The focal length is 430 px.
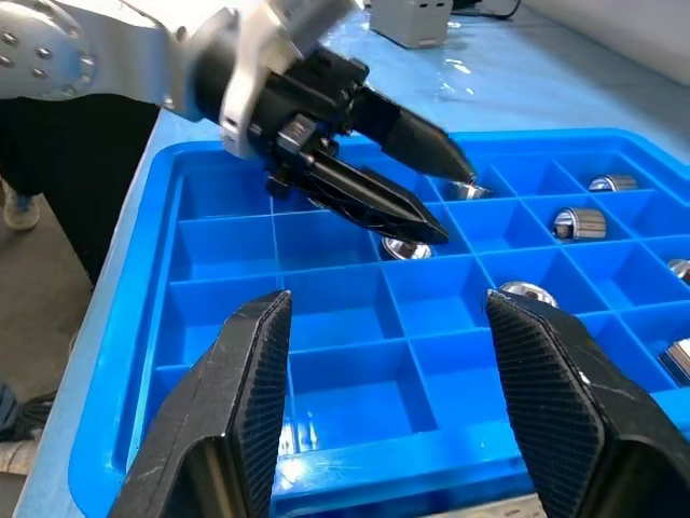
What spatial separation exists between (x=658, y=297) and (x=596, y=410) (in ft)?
0.750

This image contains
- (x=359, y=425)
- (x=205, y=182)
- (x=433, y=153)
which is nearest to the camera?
(x=359, y=425)

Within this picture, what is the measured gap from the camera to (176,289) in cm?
20.7

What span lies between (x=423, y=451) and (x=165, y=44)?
196mm

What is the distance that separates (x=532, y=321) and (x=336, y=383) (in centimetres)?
13.3

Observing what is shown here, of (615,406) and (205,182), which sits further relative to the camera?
(205,182)

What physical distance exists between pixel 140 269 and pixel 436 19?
0.620 meters

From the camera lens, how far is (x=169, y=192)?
24.8 centimetres

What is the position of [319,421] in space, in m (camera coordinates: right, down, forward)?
(-0.009, 0.073, 0.193)

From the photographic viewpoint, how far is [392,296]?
0.215m

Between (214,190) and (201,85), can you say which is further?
(214,190)

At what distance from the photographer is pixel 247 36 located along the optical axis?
0.579 feet

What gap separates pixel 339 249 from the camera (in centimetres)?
26.9

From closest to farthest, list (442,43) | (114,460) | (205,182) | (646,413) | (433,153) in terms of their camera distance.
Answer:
(646,413) < (114,460) < (433,153) < (205,182) < (442,43)

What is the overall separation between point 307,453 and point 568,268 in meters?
0.184

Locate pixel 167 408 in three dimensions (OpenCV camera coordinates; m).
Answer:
(-0.026, 0.022, 0.065)

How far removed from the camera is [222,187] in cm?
27.8

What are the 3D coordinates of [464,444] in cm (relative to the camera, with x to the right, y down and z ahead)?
(4.0, 5.9, 13.7)

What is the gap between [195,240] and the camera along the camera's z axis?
24.6cm

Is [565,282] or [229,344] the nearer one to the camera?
[229,344]

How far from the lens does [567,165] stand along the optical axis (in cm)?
31.9

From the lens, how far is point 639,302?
0.249 meters

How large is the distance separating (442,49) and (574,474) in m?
0.696
